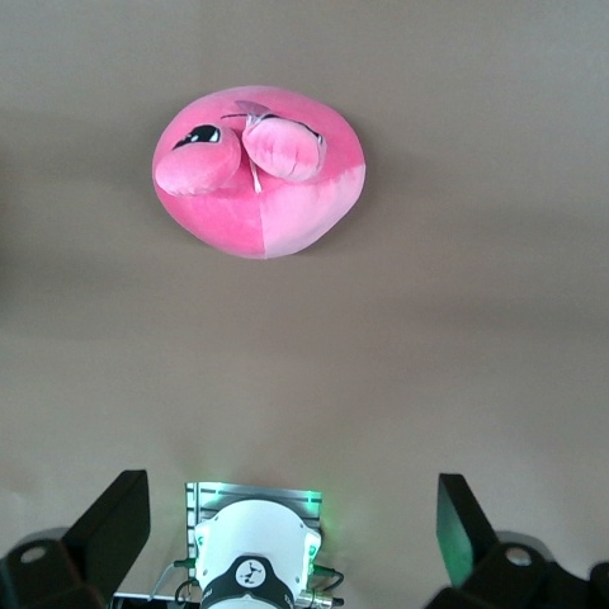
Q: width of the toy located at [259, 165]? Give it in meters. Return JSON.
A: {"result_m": 0.152}
